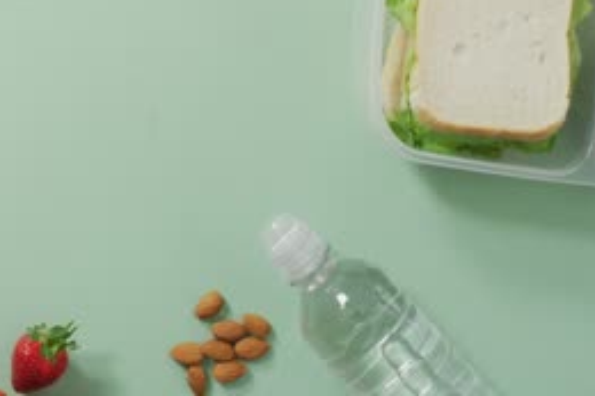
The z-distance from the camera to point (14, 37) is 106.0 centimeters.
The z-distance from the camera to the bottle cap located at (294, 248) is 100.6 centimeters.
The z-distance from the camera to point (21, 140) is 105.9 centimeters.
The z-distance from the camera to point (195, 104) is 105.9 centimeters.
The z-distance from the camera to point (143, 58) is 106.0 centimeters.
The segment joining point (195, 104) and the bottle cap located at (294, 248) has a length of 10.9 centimeters.
